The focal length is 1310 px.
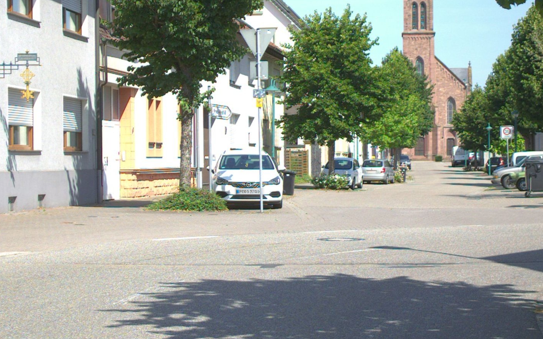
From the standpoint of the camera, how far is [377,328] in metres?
11.2

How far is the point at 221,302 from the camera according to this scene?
510 inches

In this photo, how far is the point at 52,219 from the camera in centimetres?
2629

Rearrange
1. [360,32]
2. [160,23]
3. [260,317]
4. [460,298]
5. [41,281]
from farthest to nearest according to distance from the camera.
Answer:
[360,32] > [160,23] > [41,281] > [460,298] > [260,317]

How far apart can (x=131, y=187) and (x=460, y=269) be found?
2436 centimetres

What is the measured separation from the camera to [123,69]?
37.2 m

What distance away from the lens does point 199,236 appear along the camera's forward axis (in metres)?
21.8

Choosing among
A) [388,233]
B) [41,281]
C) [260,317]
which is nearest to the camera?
[260,317]

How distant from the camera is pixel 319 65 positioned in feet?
201

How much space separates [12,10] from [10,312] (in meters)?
17.4

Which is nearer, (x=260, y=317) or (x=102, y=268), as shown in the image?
(x=260, y=317)

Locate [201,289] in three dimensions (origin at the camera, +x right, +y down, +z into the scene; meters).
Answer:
(-0.76, 1.29, 14.18)

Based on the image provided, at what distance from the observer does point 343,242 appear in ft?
68.2

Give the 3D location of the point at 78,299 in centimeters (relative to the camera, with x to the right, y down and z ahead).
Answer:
(-198, 132, 1330)

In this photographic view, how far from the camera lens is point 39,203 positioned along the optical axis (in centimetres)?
3016

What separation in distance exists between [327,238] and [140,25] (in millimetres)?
10589

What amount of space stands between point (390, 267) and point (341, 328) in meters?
5.59

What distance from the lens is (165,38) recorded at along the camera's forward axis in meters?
30.7

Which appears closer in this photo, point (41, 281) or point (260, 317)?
point (260, 317)

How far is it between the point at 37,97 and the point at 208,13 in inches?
192

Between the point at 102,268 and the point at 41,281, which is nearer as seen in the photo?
the point at 41,281

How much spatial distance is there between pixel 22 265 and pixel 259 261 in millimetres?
3140

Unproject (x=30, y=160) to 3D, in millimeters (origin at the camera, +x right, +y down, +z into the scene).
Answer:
(-5486, -198, 29646)
